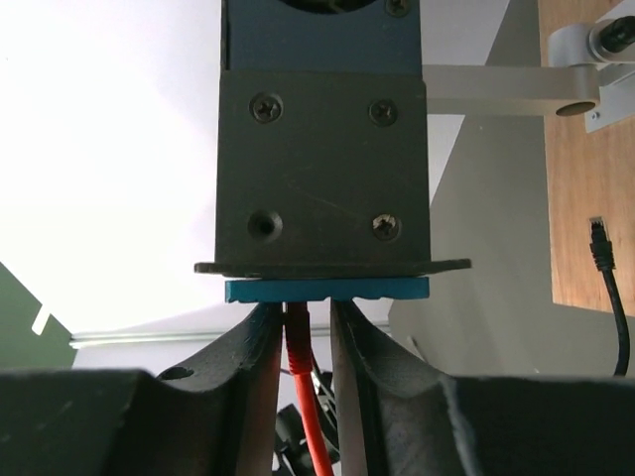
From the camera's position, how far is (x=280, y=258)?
0.09 metres

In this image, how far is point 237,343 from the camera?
0.297 feet

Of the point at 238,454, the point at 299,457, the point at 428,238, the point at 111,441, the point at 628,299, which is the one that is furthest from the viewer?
the point at 299,457

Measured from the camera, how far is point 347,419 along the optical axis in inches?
3.55

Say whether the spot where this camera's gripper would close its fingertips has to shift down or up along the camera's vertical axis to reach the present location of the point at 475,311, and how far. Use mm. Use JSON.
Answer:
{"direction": "down", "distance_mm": 96}

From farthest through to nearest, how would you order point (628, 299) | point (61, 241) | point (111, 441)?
point (61, 241), point (628, 299), point (111, 441)

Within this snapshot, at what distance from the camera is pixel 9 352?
2.44 m

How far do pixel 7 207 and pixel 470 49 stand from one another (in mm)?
892

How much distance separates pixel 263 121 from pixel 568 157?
43.4 centimetres

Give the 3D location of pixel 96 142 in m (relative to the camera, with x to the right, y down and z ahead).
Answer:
(-0.377, -0.170, 0.658)

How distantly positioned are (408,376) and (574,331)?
44.2 centimetres

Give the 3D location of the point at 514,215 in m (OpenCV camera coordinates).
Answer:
(0.268, -0.035, 0.526)

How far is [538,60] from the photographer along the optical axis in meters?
0.46

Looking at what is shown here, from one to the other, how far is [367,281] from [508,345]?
0.54 m

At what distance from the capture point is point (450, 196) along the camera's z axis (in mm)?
726

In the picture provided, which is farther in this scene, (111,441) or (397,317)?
(397,317)

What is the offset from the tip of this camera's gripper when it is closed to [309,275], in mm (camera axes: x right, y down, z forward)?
(2, -13, -62)

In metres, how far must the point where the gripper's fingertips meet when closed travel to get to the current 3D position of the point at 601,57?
0.33

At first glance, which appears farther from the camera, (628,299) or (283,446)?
(283,446)

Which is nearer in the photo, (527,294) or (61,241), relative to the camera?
(527,294)

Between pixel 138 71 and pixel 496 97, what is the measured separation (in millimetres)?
502

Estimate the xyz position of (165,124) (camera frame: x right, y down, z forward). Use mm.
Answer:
(-253, -195, 642)

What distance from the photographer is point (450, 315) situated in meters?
0.73

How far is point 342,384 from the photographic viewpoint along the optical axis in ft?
0.33

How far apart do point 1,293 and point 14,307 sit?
0.405ft

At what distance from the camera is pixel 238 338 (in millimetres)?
94

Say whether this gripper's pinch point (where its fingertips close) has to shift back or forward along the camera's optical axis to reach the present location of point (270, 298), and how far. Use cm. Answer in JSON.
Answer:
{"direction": "back", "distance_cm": 6.1}
